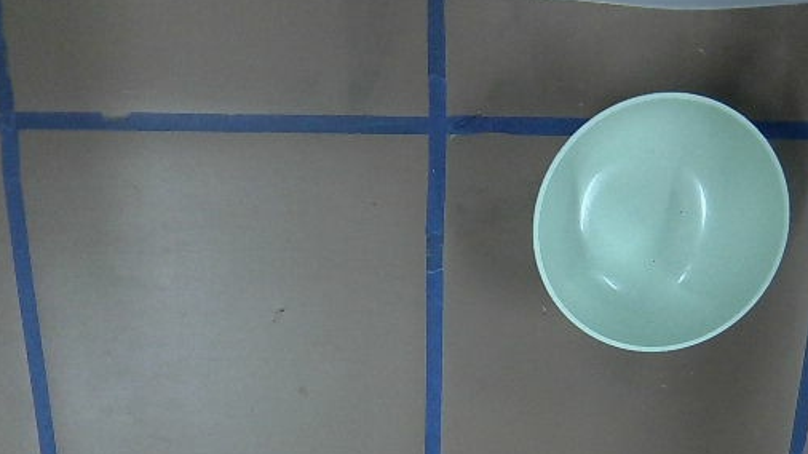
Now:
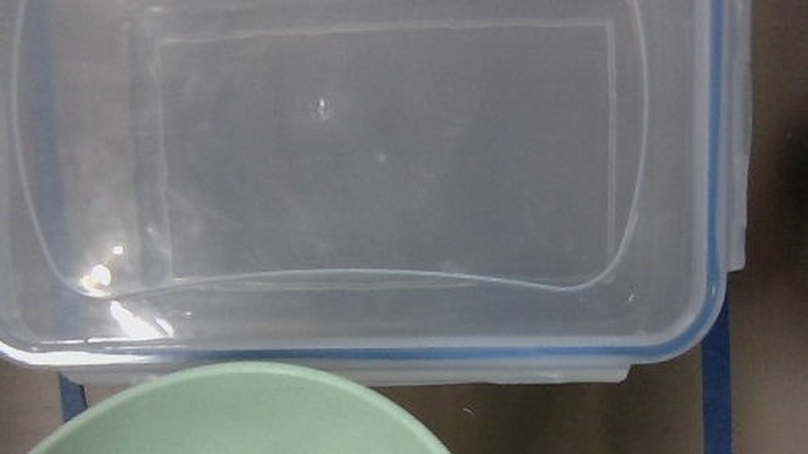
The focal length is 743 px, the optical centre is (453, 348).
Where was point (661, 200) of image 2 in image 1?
out of view
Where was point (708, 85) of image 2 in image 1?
out of view
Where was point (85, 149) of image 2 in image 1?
out of view
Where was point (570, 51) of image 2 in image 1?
out of view
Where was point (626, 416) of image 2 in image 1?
[799, 61]
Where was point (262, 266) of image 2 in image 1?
out of view
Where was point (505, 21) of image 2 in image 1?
out of view
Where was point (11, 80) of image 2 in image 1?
out of view
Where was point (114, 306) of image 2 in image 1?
out of view
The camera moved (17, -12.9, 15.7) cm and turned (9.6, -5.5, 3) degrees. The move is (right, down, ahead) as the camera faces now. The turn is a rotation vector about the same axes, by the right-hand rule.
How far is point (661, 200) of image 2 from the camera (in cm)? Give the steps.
Match in image 1: out of view, so can't triangulate
Depth by eye ≈ 26.0 cm
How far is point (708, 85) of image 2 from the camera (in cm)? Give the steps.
Match in image 1: out of view, so can't triangulate
Depth by eye ≈ 18.5 cm
